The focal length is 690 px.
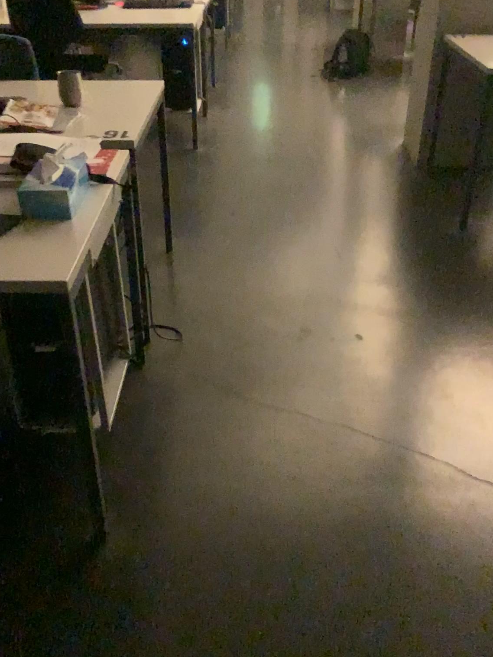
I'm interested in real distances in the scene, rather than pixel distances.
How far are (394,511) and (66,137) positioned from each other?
141cm

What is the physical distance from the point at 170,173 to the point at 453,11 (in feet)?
5.73

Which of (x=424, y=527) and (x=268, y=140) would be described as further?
(x=268, y=140)

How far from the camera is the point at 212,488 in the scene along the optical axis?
186cm

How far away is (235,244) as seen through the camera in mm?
3154

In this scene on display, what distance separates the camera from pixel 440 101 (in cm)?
388

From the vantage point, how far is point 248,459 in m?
1.96

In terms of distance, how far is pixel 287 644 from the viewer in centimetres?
148

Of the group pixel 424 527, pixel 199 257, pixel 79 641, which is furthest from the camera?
pixel 199 257

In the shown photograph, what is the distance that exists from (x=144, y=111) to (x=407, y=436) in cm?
138

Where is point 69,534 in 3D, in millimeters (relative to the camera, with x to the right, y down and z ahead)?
(-440, 513, 1727)

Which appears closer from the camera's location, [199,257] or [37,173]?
[37,173]

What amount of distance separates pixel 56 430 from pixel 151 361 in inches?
23.5

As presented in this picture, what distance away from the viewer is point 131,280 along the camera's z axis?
2.26 m

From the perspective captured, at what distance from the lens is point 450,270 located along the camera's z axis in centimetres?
293

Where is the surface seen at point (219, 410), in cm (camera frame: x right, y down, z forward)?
(-8, 25, 214)

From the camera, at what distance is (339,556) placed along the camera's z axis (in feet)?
5.49

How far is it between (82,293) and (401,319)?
4.58 ft

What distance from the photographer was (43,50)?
384cm

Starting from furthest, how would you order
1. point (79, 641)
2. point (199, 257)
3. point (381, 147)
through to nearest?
point (381, 147) → point (199, 257) → point (79, 641)

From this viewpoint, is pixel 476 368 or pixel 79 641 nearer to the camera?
pixel 79 641

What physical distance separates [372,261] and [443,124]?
1.36 metres

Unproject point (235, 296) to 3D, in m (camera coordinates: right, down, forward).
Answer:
(-0.04, -0.13, 2.76)
